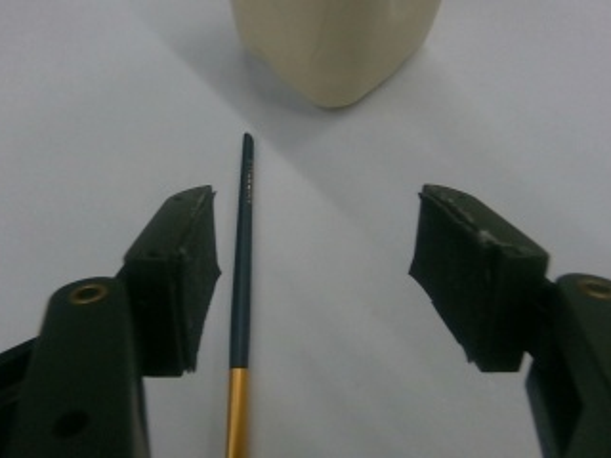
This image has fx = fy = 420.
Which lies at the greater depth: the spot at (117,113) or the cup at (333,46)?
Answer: The spot at (117,113) is further away.
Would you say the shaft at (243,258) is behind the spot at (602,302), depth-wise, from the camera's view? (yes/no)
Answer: Yes.
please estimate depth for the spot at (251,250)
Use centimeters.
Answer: Around 18 cm.
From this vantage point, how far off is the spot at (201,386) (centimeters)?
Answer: Depth: 16 cm.
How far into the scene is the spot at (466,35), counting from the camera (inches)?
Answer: Maybe 9 in.
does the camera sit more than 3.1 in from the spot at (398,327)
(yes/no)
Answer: Yes.
